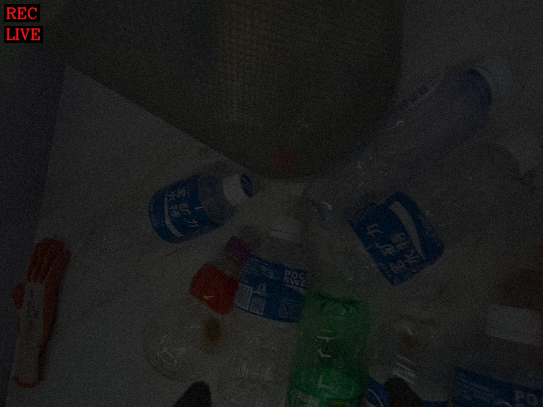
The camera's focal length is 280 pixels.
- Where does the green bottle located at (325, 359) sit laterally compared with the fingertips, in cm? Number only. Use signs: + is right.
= +2.5
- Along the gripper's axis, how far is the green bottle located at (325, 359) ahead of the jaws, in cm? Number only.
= 8.9
